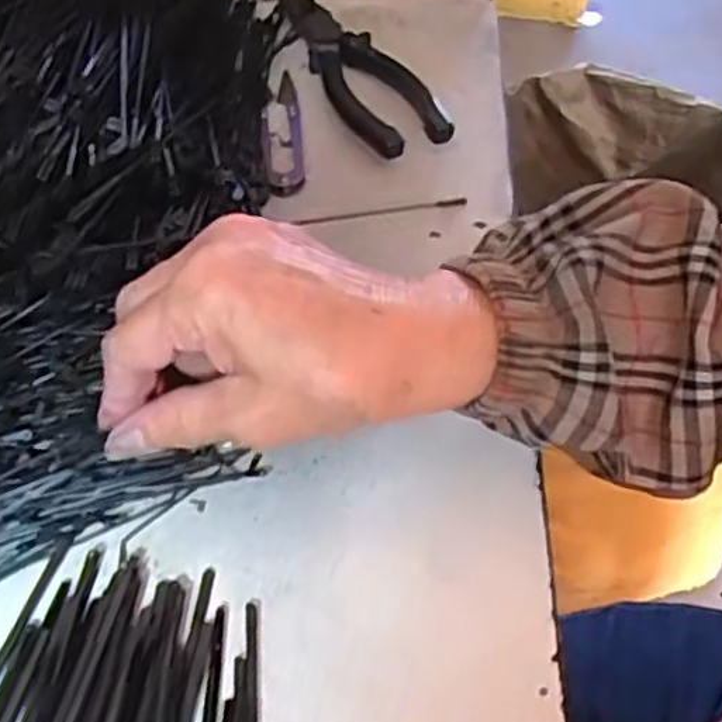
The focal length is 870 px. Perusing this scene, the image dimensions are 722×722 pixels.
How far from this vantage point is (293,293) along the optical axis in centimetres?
28.1

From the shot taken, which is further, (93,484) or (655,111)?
(655,111)

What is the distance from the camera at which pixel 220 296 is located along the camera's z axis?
275 millimetres

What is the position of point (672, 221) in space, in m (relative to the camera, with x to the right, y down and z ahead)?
(0.113, -0.051, 0.310)

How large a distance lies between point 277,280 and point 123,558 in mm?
118

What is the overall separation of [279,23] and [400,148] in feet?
0.438

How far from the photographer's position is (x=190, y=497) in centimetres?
33.2

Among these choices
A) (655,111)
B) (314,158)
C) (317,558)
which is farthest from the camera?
(655,111)

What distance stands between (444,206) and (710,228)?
154mm

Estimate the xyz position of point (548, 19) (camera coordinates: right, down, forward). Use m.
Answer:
(0.423, -0.772, 1.907)

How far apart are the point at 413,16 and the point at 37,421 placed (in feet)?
1.151

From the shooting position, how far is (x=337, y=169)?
0.440 m

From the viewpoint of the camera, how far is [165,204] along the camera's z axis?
38.0cm

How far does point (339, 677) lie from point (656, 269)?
0.178m

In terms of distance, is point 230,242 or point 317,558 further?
point 317,558

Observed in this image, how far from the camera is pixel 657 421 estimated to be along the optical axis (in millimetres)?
312

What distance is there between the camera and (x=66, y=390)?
13.73 inches

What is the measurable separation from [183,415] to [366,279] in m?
0.080

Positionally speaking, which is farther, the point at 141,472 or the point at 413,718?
the point at 141,472

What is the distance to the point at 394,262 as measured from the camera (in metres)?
0.405

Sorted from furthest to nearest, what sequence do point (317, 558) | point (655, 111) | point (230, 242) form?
point (655, 111), point (317, 558), point (230, 242)

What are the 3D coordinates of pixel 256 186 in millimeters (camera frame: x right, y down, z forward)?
(-49, -84, 411)

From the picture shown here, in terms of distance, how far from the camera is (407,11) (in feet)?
1.774
